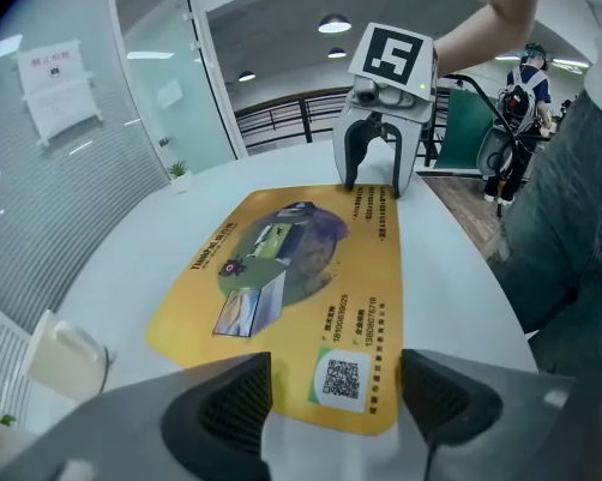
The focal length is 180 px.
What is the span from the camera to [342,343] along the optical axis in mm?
108

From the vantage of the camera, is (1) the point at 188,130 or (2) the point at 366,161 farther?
(1) the point at 188,130

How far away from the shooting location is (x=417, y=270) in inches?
5.25

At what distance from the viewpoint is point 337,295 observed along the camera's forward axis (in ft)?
0.451

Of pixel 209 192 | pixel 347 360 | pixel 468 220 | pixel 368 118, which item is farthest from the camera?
pixel 468 220

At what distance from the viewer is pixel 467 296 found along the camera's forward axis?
10.1cm

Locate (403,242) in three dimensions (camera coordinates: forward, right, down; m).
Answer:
(0.161, 0.101, 0.000)

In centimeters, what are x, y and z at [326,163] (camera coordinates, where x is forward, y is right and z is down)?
(37.3, 5.1, -16.5)

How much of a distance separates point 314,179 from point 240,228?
0.156m

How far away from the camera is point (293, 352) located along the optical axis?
11.3cm

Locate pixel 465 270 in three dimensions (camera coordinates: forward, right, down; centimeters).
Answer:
(11.8, 14.4, 2.3)

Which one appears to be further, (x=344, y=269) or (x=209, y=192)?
(x=209, y=192)

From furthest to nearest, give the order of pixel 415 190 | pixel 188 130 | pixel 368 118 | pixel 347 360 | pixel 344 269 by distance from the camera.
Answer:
pixel 188 130 > pixel 415 190 > pixel 368 118 > pixel 344 269 > pixel 347 360

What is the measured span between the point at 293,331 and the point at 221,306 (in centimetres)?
7.9

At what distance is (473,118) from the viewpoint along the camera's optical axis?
3.588ft

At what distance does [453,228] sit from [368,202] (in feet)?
0.362

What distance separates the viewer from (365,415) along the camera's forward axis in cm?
7.1

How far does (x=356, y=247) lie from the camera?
172 millimetres

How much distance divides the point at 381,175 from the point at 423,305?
237 millimetres

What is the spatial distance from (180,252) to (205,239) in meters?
0.046

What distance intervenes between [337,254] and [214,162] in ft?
7.071

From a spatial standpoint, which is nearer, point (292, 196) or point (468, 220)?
point (292, 196)

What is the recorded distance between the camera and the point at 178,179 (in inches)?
19.17
